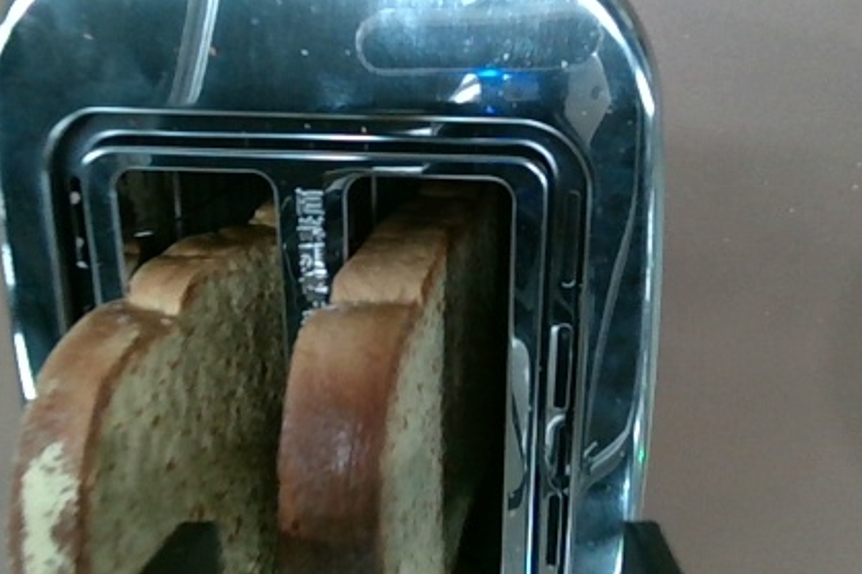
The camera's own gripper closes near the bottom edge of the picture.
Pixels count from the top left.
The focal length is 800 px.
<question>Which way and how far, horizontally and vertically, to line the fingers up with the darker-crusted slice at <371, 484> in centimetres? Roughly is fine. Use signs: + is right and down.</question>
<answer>[-1, -2]</answer>
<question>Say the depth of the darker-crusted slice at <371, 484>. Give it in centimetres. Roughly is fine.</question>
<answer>15</answer>
